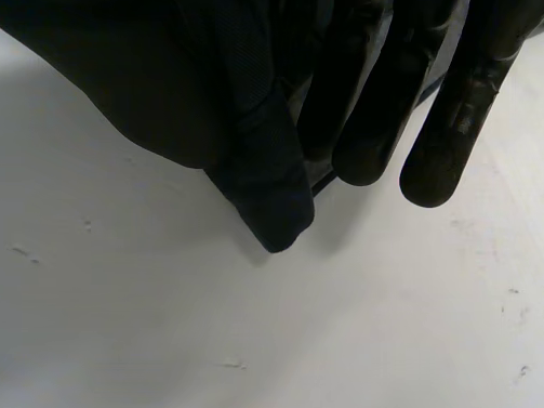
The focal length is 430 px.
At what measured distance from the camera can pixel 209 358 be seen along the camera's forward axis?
0.129 metres

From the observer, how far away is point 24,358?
0.365 feet

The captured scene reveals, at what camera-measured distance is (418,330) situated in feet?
0.534

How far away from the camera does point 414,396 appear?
15.4cm

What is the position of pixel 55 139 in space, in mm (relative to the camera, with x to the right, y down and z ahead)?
(-63, -19, 128)

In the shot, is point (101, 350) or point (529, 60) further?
point (529, 60)

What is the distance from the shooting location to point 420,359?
16.0cm

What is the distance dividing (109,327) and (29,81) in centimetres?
7.6

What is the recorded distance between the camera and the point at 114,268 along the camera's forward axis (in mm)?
125

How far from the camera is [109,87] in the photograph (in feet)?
0.250

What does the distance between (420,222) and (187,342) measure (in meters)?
0.107

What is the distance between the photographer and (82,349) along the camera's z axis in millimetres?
117

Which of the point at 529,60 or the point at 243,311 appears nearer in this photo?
the point at 243,311

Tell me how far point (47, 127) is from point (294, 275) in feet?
0.294

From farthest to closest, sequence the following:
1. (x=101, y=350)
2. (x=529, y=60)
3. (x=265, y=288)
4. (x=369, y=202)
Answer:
(x=529, y=60), (x=369, y=202), (x=265, y=288), (x=101, y=350)

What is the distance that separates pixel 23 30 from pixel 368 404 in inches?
5.64

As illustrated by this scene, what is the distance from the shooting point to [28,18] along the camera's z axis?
0.068 m

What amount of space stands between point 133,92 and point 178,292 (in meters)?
0.071

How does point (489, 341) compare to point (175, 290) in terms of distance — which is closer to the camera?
point (175, 290)

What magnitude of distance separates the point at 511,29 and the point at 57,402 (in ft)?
0.489

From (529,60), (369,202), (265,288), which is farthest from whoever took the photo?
(529,60)

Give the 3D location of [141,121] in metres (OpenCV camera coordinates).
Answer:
(-0.025, -0.016, 0.082)

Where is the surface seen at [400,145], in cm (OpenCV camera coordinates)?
(5.7, -2.6, 18.6)
